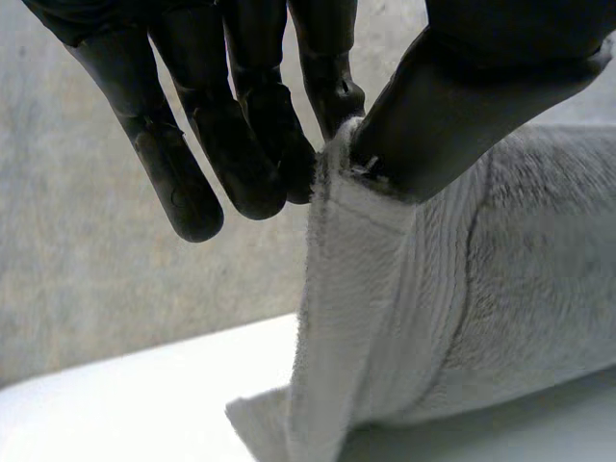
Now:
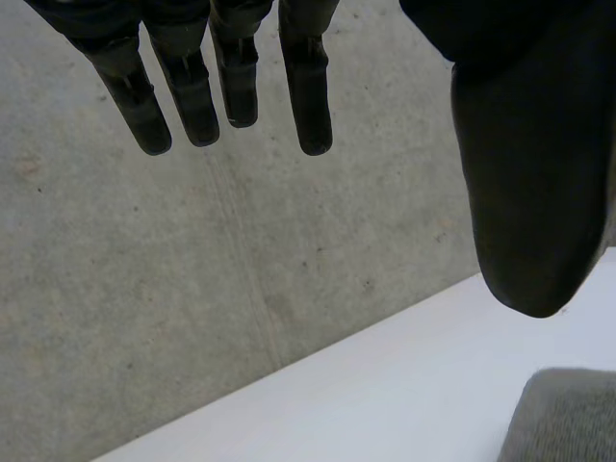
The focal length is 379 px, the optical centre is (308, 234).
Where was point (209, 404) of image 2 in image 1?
[278, 317]
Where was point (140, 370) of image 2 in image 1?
[230, 277]
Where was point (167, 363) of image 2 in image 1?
[252, 276]
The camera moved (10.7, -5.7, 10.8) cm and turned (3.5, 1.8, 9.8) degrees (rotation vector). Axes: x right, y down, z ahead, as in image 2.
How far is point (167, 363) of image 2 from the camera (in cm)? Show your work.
In image 1: (252, 276)
Lens distortion: small
Corrected for the turn = (252, 276) rotated by (-3.5, -1.8, -9.8) degrees = (249, 310)
Shift in x = 249 - 167 = 82 px
Pixels from centre = 249 - 308 = -59 px
Depth = (focal length · move right - pixels from centre · move ahead) / shift = (379 · 10.7 - (-59) · 10.8) / 82 = (4055.3 - (-637.2)) / 82 = 4692.5 / 82 = 57.2 cm
